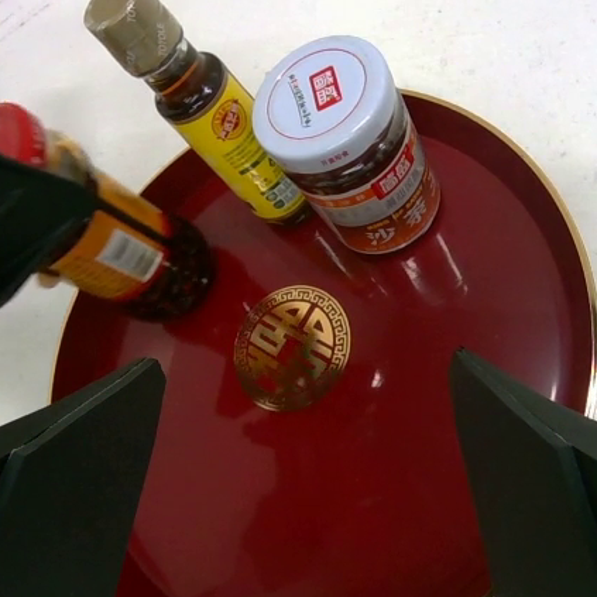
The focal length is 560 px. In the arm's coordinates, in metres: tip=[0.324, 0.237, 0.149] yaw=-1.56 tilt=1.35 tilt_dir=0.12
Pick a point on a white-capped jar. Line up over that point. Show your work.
White-capped jar: pixel (335, 124)
Spot straight below the gripper: (431, 448)
Offset right in the picture ≈ 0.000 m
Offset up in the picture ≈ 0.106 m
Picture right, in the arm's axes = (cos(yaw), sin(yaw)) = (cos(-1.56), sin(-1.56)) = (0.011, -1.000)
Picture up, in the arm's axes = (-sin(yaw), cos(yaw)) = (1.000, 0.011)
Move = offset right × picture right + offset up × picture up = 0.000 × (0.011, -1.000) + 0.106 × (1.000, 0.011) = (0.106, 0.001) m
New position = tip + move = (0.324, 0.237) + (0.106, 0.001) = (0.430, 0.238) m
Length of the move = √(0.106² + 0.001²) = 0.106 m
Lined up before the move (within 0.02 m)? 0.106 ≥ 0.02, so no
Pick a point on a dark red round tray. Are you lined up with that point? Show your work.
Dark red round tray: pixel (322, 515)
Spot straight below the gripper: (431, 448)
Offset right in the picture ≈ -0.056 m
Offset up in the picture ≈ -0.026 m
Picture right, in the arm's axes = (cos(yaw), sin(yaw)) = (cos(-1.56), sin(-1.56)) = (0.011, -1.000)
Picture up, in the arm's axes = (-sin(yaw), cos(yaw)) = (1.000, 0.011)
Move = offset right × picture right + offset up × picture up = -0.056 × (0.011, -1.000) + (-0.026) × (1.000, 0.011) = (-0.027, 0.056) m
New position = tip + move = (0.324, 0.237) + (-0.027, 0.056) = (0.297, 0.293) m
Length of the move = √((-0.027)² + 0.056²) = 0.062 m
Lined up (within 0.02 m)? 0.062 ≥ 0.02, so no
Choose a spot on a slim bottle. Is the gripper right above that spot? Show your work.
Slim bottle: pixel (199, 96)
Spot straight below the gripper: (431, 448)
Offset right in the picture ≈ -0.058 m
Offset up in the picture ≈ 0.135 m
Picture right, in the arm's axes = (cos(yaw), sin(yaw)) = (cos(-1.56), sin(-1.56)) = (0.011, -1.000)
Picture up, in the arm's axes = (-sin(yaw), cos(yaw)) = (1.000, 0.011)
Move = offset right × picture right + offset up × picture up = -0.058 × (0.011, -1.000) + 0.135 × (1.000, 0.011) = (0.134, 0.059) m
New position = tip + move = (0.324, 0.237) + (0.134, 0.059) = (0.458, 0.296) m
Length of the move = √(0.134² + 0.059²) = 0.146 m
Lined up (within 0.02 m)? 0.146 ≥ 0.02, so no
